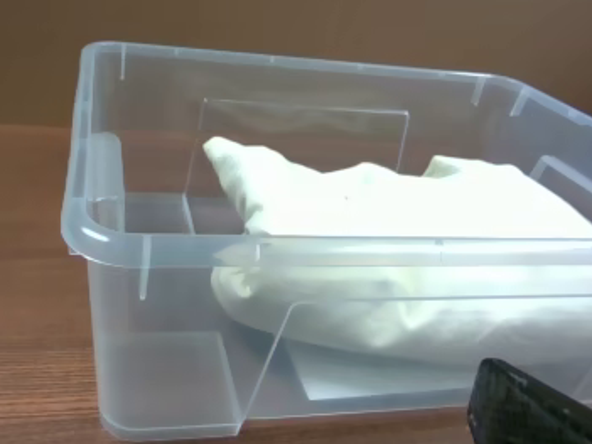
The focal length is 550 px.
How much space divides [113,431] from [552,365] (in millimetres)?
244

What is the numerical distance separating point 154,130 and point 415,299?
28.5 centimetres

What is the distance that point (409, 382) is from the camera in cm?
31.8

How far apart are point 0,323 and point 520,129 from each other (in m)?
0.434

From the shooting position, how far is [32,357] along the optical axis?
303 millimetres

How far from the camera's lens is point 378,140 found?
527 millimetres

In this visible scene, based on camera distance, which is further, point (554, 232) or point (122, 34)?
point (122, 34)

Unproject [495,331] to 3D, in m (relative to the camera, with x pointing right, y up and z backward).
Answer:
(0.097, -0.054, -0.294)

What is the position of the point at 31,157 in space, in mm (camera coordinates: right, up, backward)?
(-256, 62, -496)

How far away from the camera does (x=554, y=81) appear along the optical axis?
73.4cm

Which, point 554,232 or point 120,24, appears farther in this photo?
point 120,24

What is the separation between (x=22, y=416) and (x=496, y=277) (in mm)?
245

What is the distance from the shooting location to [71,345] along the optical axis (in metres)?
0.317

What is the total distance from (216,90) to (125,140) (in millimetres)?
89

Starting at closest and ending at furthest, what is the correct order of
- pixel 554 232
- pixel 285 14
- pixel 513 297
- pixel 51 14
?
pixel 513 297, pixel 554 232, pixel 51 14, pixel 285 14

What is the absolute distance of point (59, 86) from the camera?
0.543 m

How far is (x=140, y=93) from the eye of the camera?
17.08 inches

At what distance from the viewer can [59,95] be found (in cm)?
54.8

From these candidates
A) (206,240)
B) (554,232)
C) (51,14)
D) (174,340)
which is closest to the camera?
(206,240)

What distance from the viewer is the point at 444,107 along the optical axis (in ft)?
1.734

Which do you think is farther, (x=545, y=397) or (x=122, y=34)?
(x=122, y=34)

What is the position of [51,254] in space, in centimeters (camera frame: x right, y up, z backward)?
(-18.1, -2.4, -38.4)

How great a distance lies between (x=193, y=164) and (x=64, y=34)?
19.8 cm
